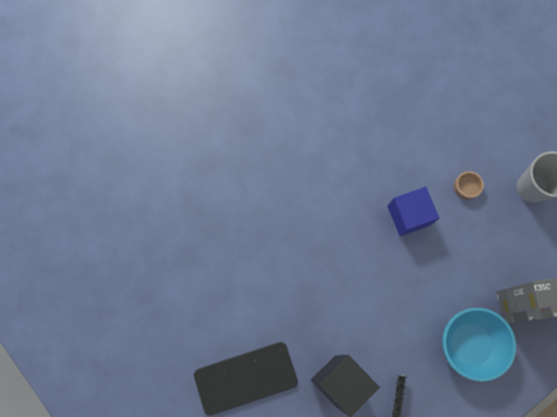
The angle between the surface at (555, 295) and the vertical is 90 deg.
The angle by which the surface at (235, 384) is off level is 0 deg.
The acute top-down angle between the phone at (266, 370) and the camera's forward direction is 67 deg.
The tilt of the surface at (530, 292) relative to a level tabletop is 89 deg.
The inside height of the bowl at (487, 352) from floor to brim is 0.034m.
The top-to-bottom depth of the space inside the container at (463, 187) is 0.015m.
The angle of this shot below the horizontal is 76 deg.
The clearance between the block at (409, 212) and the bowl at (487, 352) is 0.136m.
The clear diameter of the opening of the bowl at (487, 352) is 0.096m.
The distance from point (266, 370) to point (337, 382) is 0.171m.
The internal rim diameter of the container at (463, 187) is 0.037m.
